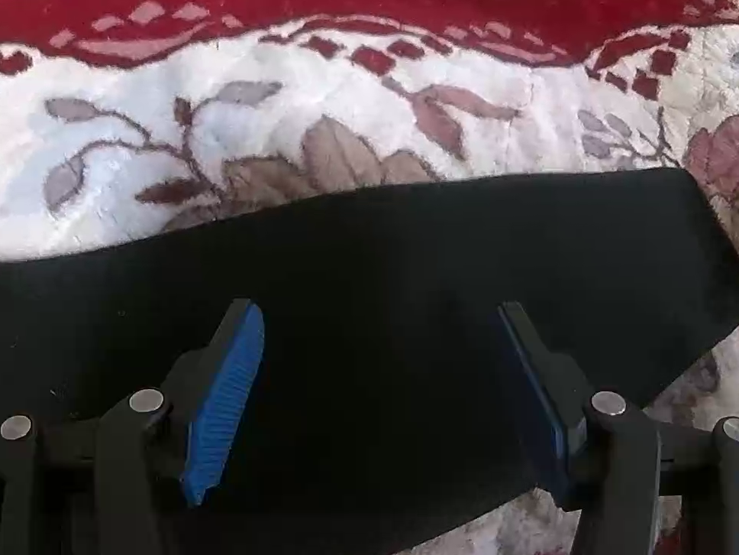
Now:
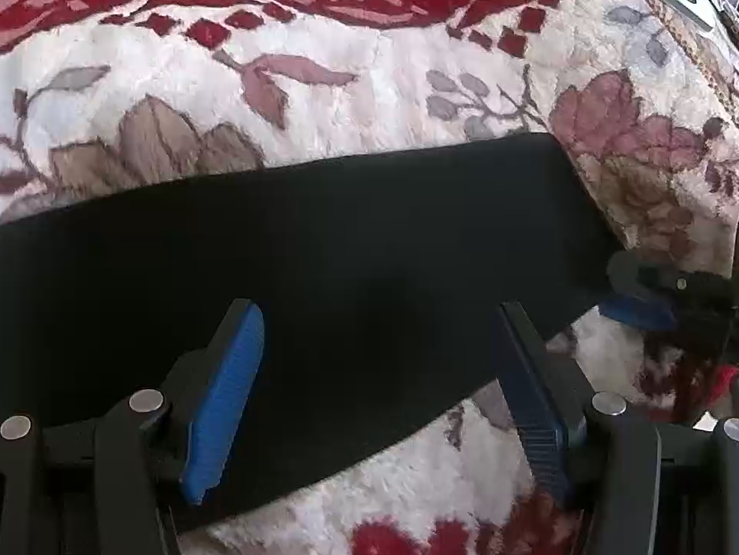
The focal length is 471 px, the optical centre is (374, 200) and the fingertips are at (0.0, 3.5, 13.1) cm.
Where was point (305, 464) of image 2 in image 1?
[473, 490]
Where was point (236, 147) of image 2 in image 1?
[418, 175]
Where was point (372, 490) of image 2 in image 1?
[548, 520]
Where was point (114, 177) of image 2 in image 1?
[296, 192]
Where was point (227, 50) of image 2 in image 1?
[395, 77]
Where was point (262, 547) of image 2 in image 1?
out of view
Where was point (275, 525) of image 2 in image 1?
out of view
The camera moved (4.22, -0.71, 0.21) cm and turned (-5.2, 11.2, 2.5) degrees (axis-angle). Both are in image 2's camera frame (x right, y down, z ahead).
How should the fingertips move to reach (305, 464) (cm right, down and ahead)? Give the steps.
Same point in image 1: (473, 490)
Lens distortion: too large to triangulate
Depth ≈ 14.2 cm
Right of the camera ≈ -2.3 cm
Down from the camera ≈ 9.0 cm
From the fingertips = (right, down, depth) - fingertips = (-2.3, 9.0, 14.2) - (0.0, 3.5, 13.1) = (-2.3, 5.5, 1.1) cm
If I closed now, would that point be between the fingertips? no
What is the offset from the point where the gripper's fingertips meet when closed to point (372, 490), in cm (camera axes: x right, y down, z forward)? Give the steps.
Same point in image 1: (548, 520)
Lens distortion: too large to triangulate
Depth ≈ 15.8 cm
Right of the camera ≈ -0.1 cm
Down from the camera ≈ 11.3 cm
From the fingertips = (right, down, depth) - fingertips = (-0.1, 11.3, 15.8) - (0.0, 3.5, 13.1) = (-0.1, 7.8, 2.7) cm
If I closed now, would that point be between the fingertips? no
